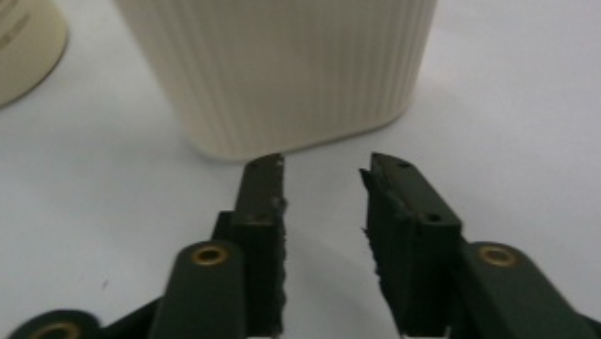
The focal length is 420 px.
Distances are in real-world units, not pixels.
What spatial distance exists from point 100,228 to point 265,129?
72mm

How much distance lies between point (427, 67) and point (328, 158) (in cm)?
6.2

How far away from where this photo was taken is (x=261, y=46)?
11.9 centimetres

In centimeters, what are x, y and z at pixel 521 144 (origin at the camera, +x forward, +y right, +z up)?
(15.9, 8.4, 1.0)

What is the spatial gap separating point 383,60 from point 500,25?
89mm

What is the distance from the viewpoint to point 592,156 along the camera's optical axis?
0.154 meters

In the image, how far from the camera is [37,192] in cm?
16.3

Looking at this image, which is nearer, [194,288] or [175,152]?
[194,288]

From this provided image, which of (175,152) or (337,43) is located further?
(175,152)

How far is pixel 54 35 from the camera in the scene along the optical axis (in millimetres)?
191

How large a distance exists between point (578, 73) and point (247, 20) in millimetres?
143

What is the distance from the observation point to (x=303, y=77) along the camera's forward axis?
133mm

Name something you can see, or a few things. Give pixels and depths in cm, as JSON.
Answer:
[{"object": "ribbed cream bottle", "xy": [288, 29], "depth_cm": 11.7}]

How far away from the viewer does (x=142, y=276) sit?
0.144 m

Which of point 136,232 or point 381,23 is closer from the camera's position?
point 381,23

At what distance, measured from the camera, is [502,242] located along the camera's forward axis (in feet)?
0.466

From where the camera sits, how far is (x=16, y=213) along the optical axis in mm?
159

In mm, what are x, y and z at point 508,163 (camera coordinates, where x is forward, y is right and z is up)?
(156, 77, 2)
